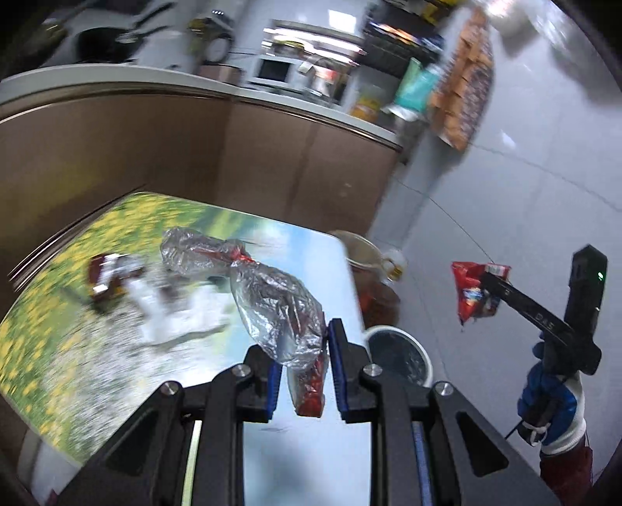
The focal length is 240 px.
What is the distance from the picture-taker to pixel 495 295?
199 millimetres

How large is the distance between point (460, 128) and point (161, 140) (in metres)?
1.103

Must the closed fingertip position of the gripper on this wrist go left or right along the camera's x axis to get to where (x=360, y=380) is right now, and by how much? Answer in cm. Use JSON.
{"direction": "right", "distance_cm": 1.9}

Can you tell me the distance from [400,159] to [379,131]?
17.2 centimetres

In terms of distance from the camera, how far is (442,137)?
77.2cm

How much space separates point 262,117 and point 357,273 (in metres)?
0.901

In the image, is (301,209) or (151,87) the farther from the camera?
(301,209)

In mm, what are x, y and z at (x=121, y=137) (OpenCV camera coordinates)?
(-506, -336, 433)

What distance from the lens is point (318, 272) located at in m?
0.477

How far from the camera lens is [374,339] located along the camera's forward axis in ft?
2.305

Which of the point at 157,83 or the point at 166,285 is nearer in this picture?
the point at 166,285

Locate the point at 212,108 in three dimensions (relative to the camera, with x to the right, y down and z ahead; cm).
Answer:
(-42.2, -68.2, 83.9)

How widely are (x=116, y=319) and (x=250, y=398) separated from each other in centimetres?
30.3

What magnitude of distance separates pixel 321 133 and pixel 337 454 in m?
1.218

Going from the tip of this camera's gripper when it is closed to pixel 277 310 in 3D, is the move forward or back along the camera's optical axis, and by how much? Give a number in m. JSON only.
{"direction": "back", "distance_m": 0.026}

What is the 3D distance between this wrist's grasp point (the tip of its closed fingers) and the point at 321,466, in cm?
19.7

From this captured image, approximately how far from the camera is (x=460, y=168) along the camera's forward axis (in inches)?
29.31

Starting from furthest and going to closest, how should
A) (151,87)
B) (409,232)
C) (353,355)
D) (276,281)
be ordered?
1. (409,232)
2. (151,87)
3. (276,281)
4. (353,355)

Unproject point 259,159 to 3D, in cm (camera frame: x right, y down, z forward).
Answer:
(-25.9, -54.4, 117.2)

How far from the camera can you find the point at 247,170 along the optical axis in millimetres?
1211

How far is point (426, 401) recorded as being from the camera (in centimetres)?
6.4

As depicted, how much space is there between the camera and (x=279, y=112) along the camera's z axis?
1.029 meters

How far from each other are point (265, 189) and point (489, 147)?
3.603 ft

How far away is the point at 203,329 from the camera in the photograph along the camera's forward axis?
29.2 centimetres

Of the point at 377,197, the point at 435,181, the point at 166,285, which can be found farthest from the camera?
the point at 377,197

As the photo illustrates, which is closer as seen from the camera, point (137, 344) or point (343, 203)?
point (137, 344)

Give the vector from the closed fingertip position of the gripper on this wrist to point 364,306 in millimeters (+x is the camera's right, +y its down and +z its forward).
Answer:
(228, 142, 796)
